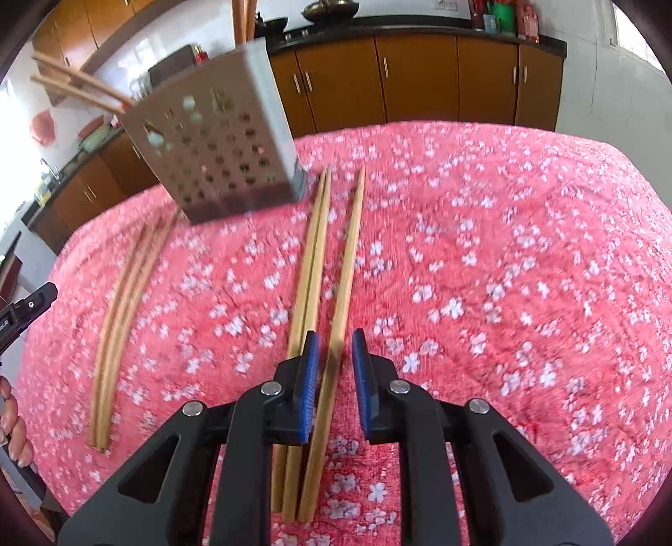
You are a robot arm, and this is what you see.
| greater camera distance (pixel (508,396), pixel (150,182)) | pixel (150,182) |
| greater camera distance (pixel (503,285), pixel (356,178)) | pixel (356,178) |
| greater camera distance (pixel (396,480), pixel (534,299)) | pixel (534,299) |
| pixel (236,384) distance from viewpoint | 131mm |
| est. distance pixel (534,299) to pixel (503,285) | 23mm |
